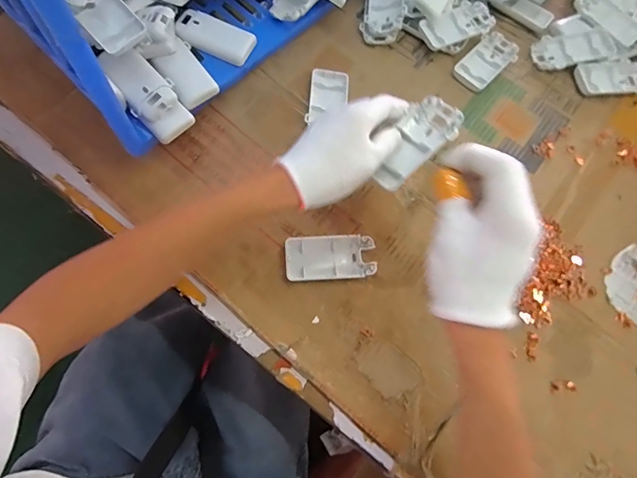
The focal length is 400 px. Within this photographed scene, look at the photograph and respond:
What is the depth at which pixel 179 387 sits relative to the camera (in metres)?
0.525

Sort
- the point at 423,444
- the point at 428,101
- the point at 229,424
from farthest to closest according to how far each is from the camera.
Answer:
1. the point at 229,424
2. the point at 423,444
3. the point at 428,101

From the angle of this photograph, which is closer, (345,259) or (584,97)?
(345,259)

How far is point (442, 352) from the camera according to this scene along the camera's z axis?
429 mm

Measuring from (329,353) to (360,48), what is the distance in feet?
1.237

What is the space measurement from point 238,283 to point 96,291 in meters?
0.142

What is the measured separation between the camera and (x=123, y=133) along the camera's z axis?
37.6cm

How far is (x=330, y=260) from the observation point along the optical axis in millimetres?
432

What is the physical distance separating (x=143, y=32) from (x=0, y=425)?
1.115ft

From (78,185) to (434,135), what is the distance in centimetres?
44.0

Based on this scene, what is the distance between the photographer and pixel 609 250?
47.3cm

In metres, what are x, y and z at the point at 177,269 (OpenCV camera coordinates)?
(-0.123, 0.025, 0.338)

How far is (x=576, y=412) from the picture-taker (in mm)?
426

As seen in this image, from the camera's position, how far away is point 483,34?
50.2cm

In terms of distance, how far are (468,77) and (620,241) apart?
0.846ft

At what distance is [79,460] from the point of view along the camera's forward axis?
0.437 metres

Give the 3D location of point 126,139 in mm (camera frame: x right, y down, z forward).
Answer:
(-197, -102, 387)

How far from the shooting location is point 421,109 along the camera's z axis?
0.367m

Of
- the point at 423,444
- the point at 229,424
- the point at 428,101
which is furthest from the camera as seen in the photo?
the point at 229,424

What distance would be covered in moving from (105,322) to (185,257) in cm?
8.7

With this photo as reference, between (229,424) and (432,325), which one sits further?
(229,424)

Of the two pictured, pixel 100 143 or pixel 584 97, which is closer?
pixel 100 143

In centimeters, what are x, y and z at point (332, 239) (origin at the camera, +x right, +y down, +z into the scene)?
(1.3, -0.2, 43.2)
